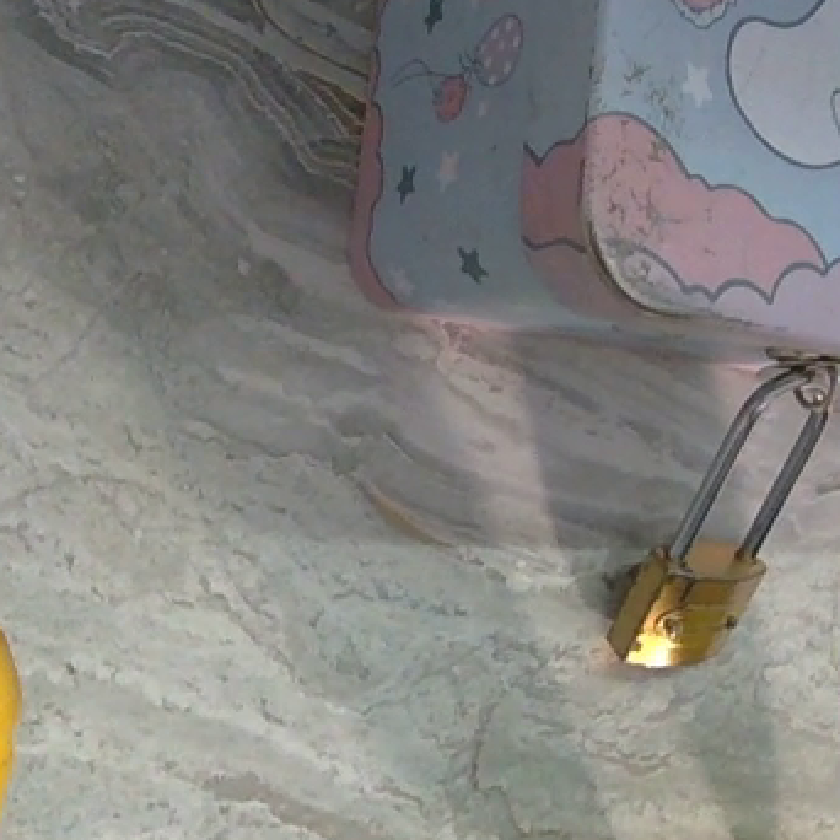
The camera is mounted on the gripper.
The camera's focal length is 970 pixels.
### If the lavender tin at column 598, row 18 were knocked straight sideways toward the closer of the photo's left and right edges, which edge would it head for, left or right?
right

### Suppose someone pokes the lavender tin at column 598, row 18 so it slides right in the picture; does it go toward the centre or away from the centre of the frame?
away from the centre

